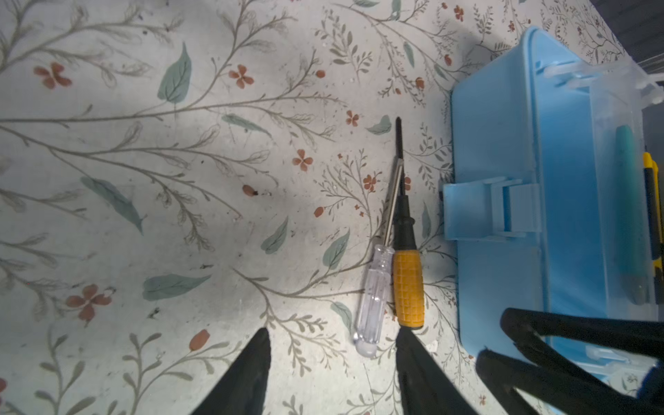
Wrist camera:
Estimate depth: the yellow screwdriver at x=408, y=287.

roughly 17.7 centimeters

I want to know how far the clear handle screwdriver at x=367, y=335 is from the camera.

roughly 16.7 centimeters

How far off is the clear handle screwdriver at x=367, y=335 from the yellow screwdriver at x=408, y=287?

roughly 4.5 centimeters

